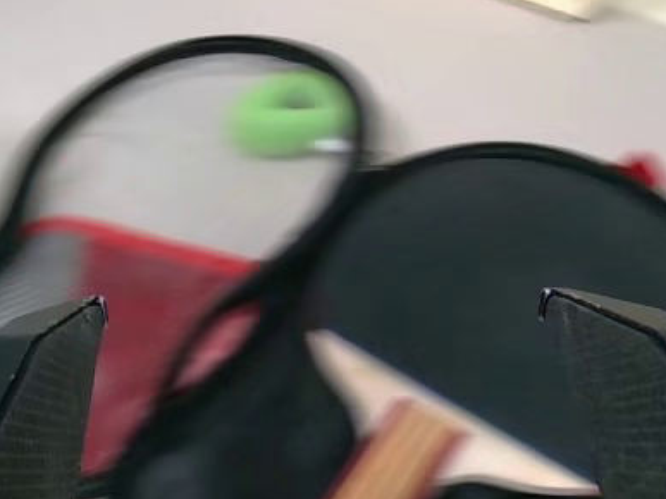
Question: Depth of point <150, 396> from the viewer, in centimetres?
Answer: ~24.0 centimetres

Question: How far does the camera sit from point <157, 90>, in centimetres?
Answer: ~36.2 centimetres

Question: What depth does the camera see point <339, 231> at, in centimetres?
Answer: ~28.9 centimetres

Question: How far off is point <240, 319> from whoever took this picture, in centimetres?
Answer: ~26.0 centimetres

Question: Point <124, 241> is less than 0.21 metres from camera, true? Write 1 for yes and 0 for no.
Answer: 0

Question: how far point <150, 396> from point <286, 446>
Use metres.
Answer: ~0.053 metres

